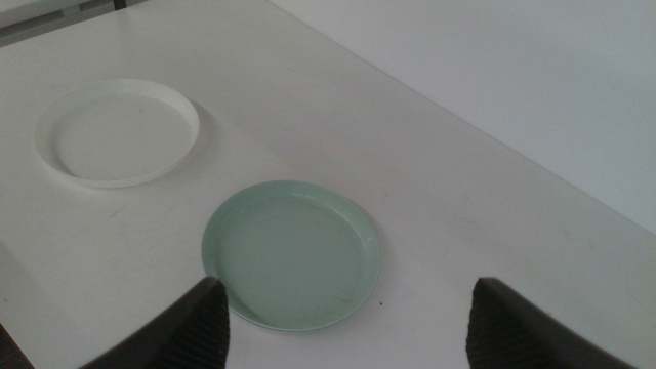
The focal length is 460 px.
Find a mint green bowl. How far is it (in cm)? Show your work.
Position in the image: (292, 251)
Opposite edges: (202, 255), (379, 255)
Size in pixels = 379 − 202 = 177 px
Real size ≈ 18.6 cm
Depth = focal length × real size / size in pixels = 460 × 18.6 / 177 = 48.3 cm
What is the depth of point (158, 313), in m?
0.446
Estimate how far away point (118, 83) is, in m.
0.633
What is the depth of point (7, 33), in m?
0.720
